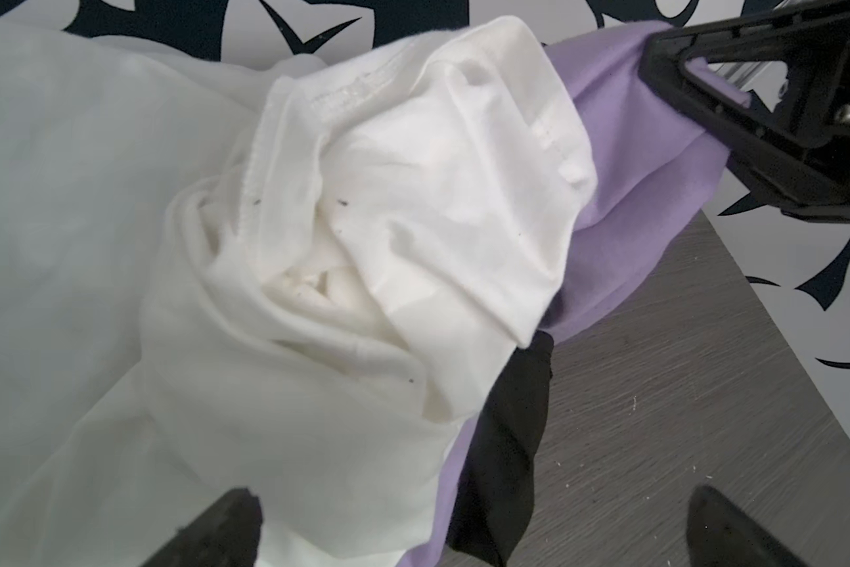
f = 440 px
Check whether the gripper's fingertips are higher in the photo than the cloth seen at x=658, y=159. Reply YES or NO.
NO
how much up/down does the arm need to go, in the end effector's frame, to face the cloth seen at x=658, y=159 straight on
up by 4.5 cm
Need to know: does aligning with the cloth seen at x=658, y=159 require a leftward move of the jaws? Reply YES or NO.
NO
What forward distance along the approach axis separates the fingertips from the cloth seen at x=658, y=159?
10.8 cm
